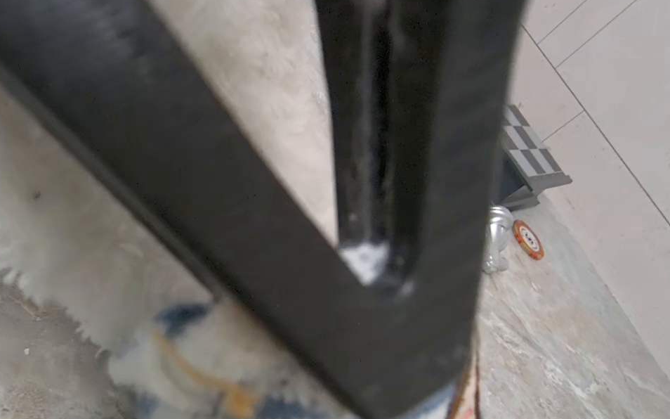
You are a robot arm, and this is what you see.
What depth does the camera see the point at 598,211 at?
=> About 599mm
Would you say the point at 639,210 is behind the point at 20,398, depth-wise, from the camera's view? (yes/no)
=> Yes
The point at 62,342 is how far from the camera?
=> About 151mm
